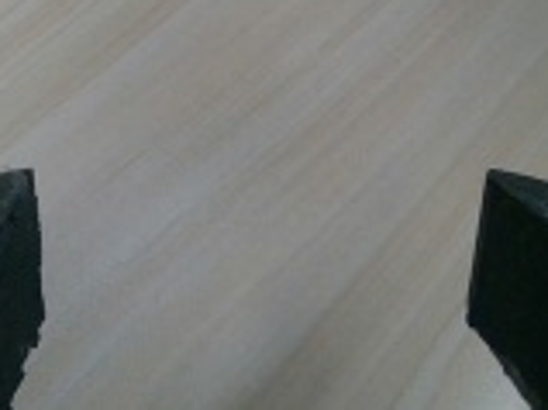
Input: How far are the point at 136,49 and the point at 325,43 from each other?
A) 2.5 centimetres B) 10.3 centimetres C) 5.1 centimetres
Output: C) 5.1 centimetres
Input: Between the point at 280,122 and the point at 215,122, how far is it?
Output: 1.7 centimetres
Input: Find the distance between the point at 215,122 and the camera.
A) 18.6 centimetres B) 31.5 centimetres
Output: A) 18.6 centimetres
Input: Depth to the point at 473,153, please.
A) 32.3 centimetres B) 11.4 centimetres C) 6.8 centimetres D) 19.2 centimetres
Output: D) 19.2 centimetres
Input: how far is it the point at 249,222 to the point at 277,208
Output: 0.8 centimetres
